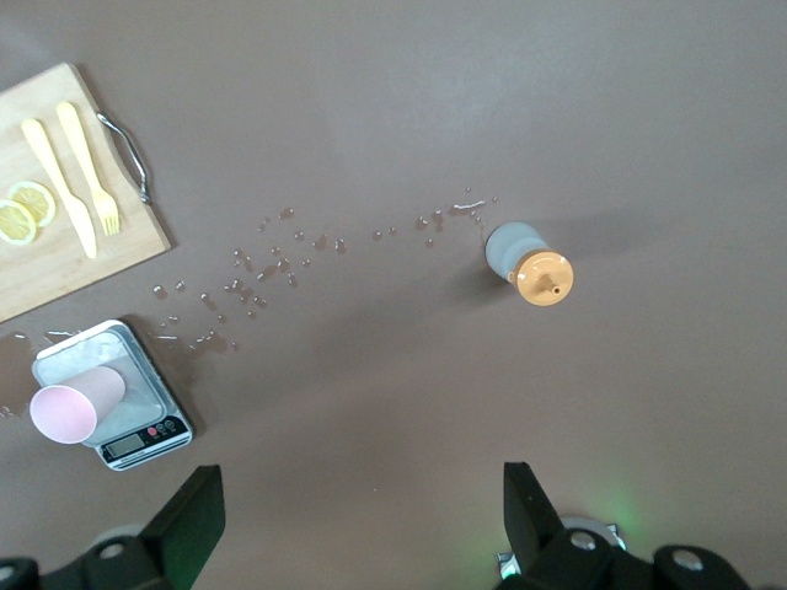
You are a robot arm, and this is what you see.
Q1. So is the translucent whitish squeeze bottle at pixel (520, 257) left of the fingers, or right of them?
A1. right

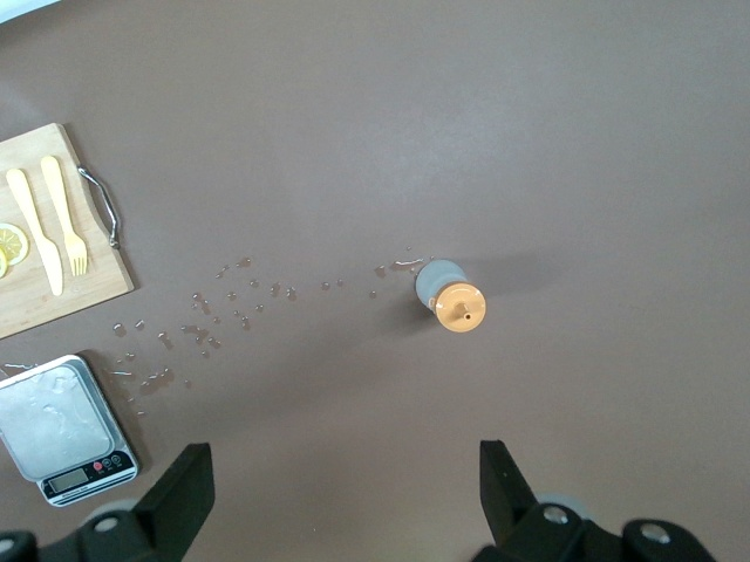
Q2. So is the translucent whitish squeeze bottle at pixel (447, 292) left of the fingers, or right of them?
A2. right

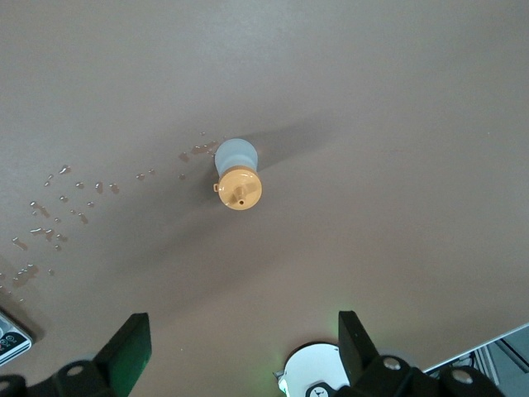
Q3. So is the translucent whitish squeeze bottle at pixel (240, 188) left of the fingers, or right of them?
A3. left

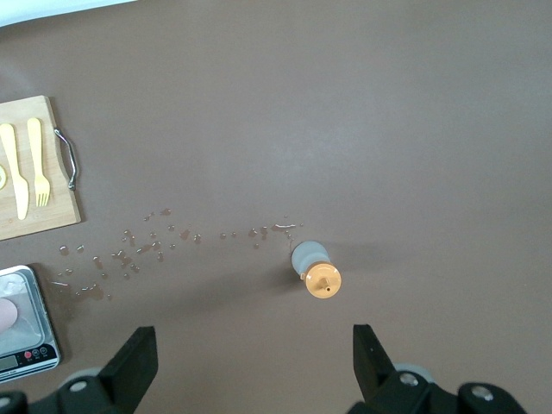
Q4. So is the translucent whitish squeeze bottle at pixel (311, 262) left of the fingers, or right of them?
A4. right

